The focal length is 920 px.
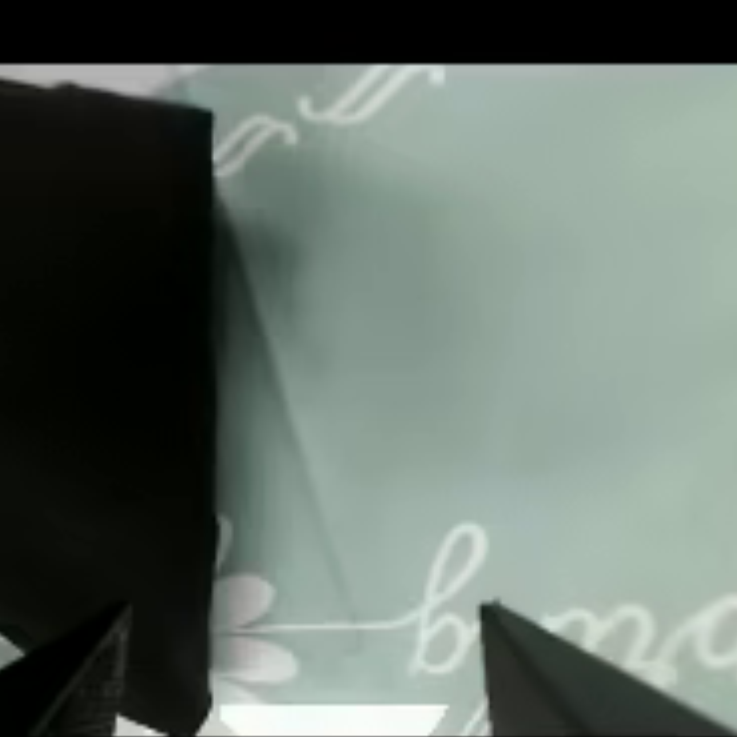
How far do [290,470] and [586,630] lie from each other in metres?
0.082

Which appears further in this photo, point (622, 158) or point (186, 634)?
point (186, 634)

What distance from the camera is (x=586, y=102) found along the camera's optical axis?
0.601ft

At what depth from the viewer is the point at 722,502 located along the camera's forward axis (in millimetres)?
189

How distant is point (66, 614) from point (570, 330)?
15.9 centimetres

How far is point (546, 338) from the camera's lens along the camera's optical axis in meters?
0.197

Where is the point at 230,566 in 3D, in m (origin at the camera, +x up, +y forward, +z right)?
(-0.056, 0.254, -0.039)

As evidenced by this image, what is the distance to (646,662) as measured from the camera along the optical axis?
0.206 meters

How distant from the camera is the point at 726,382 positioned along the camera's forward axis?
0.600 feet

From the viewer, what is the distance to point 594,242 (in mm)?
188

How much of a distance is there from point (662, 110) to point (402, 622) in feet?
0.436

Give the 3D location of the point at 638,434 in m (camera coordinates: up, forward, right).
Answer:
(-0.014, 0.193, 0.055)

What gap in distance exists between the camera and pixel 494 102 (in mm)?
191

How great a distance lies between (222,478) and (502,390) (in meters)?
0.085

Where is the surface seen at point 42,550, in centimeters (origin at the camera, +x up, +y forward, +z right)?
(-5.0, 24.5, -9.0)

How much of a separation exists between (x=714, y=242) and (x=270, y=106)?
0.329 feet

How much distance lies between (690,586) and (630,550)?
1.4 centimetres

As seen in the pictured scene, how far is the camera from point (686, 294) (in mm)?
182

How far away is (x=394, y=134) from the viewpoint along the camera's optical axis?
202mm
